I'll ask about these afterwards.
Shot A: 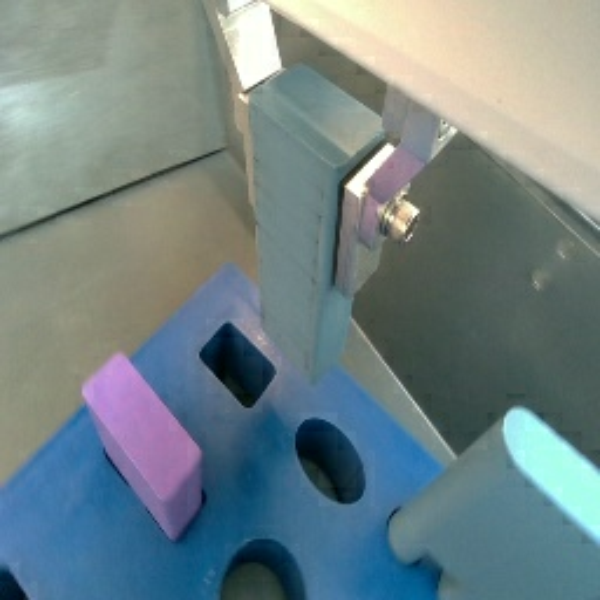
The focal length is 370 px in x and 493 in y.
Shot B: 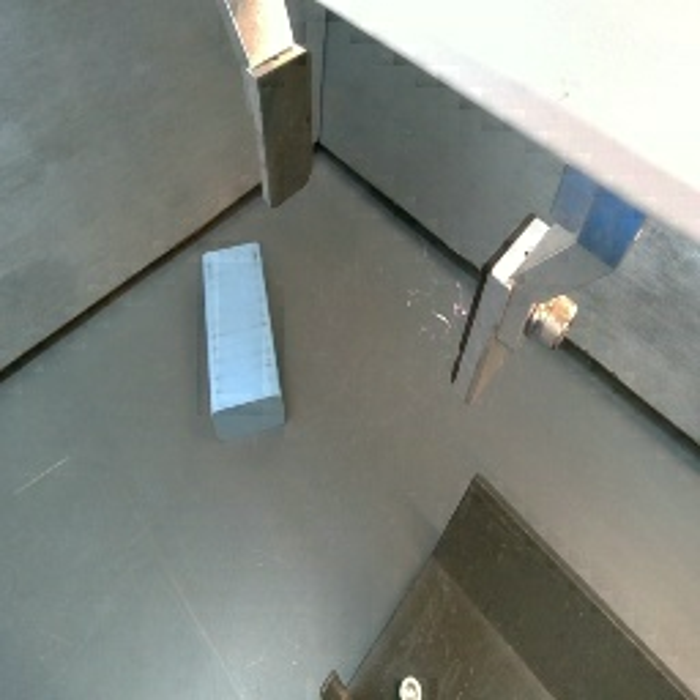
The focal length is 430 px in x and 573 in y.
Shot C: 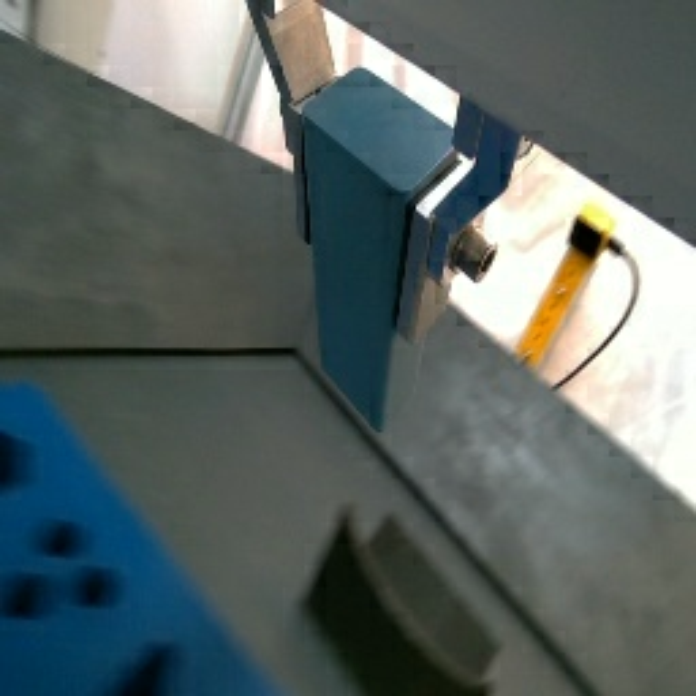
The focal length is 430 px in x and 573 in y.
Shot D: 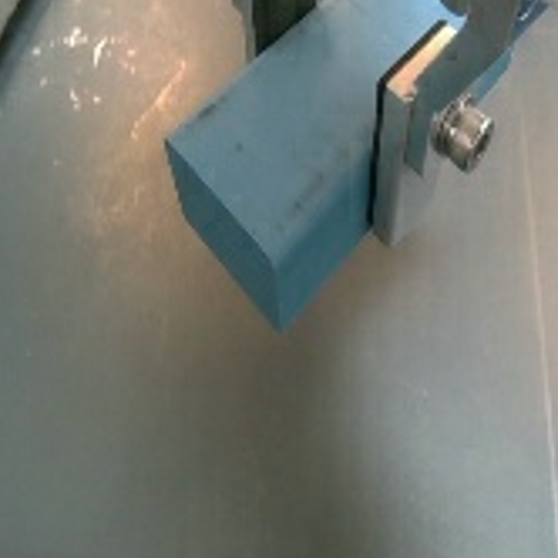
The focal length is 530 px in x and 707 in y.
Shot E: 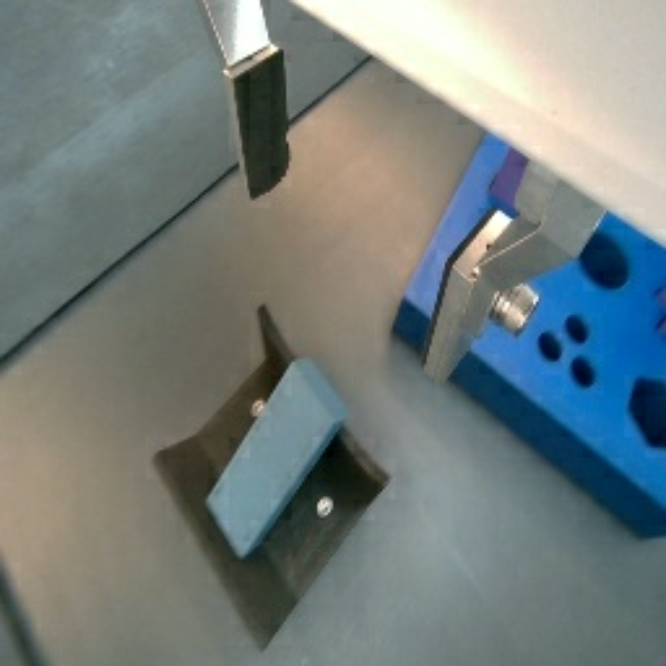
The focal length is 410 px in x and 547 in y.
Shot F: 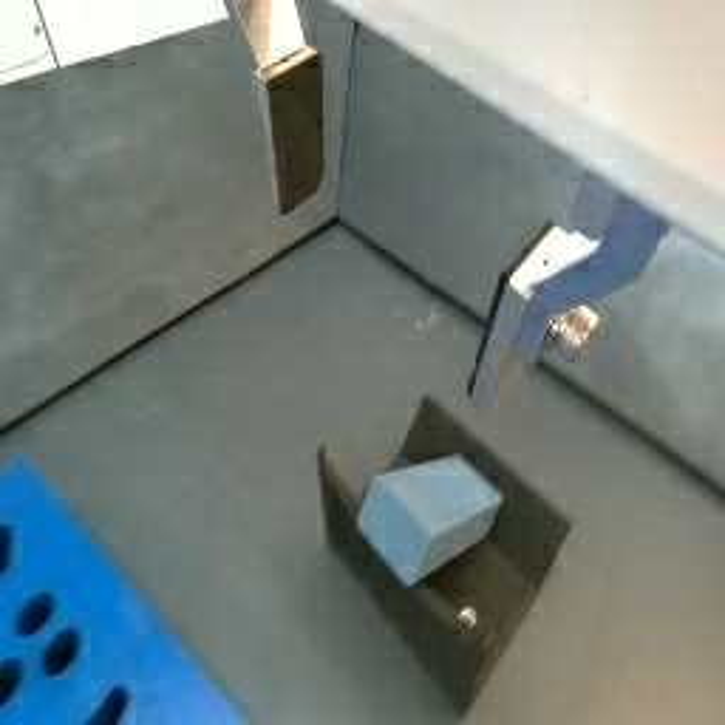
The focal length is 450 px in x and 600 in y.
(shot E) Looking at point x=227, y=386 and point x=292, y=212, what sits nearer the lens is point x=227, y=386.
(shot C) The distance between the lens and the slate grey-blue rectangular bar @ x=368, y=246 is 5.1 inches.
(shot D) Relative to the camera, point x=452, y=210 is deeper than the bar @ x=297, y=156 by 3.6 inches.
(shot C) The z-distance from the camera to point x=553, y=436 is 20.5 inches.
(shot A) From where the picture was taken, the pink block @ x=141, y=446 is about 5.8 inches away.
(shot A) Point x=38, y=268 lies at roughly 11.4 inches from the camera.
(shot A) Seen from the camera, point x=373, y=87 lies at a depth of 11.3 inches.
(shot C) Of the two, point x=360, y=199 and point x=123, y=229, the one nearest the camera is point x=360, y=199.
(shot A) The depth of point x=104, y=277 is 11.8 inches.
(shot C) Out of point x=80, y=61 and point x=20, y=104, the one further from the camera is point x=80, y=61.
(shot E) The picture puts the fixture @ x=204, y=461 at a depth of 12.0 inches.
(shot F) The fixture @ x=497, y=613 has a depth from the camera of 10.8 inches.
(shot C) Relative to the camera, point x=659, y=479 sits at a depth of 19.3 inches.
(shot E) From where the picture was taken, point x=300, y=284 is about 14.5 inches away.
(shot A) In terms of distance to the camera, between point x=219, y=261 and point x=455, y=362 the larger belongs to point x=219, y=261.
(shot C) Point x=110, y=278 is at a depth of 16.2 inches.
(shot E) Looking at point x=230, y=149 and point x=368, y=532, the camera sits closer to point x=368, y=532.
